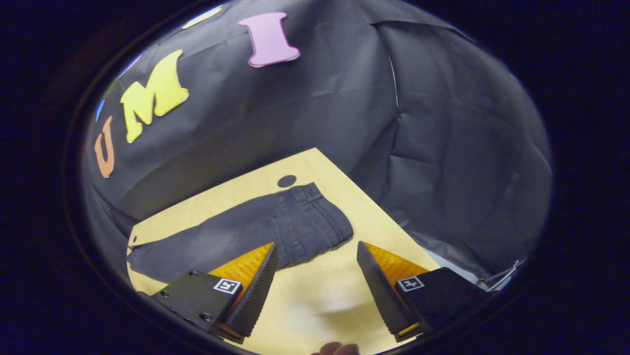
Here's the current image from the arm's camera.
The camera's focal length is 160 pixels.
Question: i need the depth for the surface at (x=314, y=267)
Answer: 198 mm

Question: Say whether the surface at (x=276, y=119) is located less than 270 mm from the camera that shot this. Answer yes or no.
Answer: no

Question: From the camera's point of view, which is nearer: the surface at (x=402, y=108) or the surface at (x=270, y=202)?
Answer: the surface at (x=270, y=202)

Question: Which one is closer to the lens, the surface at (x=432, y=190) or the surface at (x=193, y=219), in this image?
Answer: the surface at (x=193, y=219)

Question: Give the 3D distance separating the surface at (x=354, y=153) and the surface at (x=402, y=108).
Answer: 310 mm

Question: Can you tell how far the surface at (x=354, y=153) is from the camera?
Answer: 622 mm

